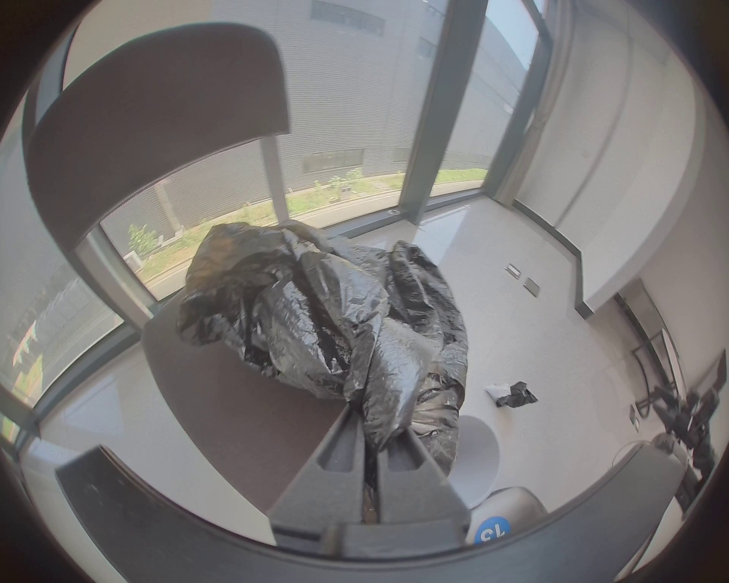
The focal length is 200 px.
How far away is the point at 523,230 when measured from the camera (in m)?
1.597

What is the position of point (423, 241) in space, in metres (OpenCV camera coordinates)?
(0.361, -0.312, 1.151)

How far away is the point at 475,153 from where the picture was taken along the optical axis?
1.387m

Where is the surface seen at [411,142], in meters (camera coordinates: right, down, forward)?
(0.265, -0.848, 0.925)

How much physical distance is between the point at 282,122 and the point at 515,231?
205.8 centimetres

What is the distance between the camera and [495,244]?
1.299 meters

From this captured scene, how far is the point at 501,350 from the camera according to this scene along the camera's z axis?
2.484 feet

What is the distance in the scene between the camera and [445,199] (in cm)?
147.6

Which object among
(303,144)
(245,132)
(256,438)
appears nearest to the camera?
(256,438)

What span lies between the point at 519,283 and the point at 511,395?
0.833 metres

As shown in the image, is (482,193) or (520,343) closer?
(520,343)

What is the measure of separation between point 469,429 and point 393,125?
122.8 centimetres

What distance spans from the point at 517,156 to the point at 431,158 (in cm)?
155.3

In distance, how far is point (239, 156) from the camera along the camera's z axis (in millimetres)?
505

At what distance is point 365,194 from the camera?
3.361 feet

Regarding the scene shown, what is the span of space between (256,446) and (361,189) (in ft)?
3.591

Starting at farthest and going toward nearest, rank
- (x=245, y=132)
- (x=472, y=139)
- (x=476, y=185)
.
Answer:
(x=476, y=185)
(x=472, y=139)
(x=245, y=132)

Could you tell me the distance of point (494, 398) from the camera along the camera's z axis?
24.12 inches

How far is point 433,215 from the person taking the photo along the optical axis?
1.383 meters

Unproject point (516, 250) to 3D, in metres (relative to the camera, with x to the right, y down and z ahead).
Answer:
(1.223, -0.339, 1.317)

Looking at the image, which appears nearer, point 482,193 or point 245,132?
point 245,132

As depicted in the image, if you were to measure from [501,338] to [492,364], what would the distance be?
162mm

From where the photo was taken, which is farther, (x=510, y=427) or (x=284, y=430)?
(x=510, y=427)
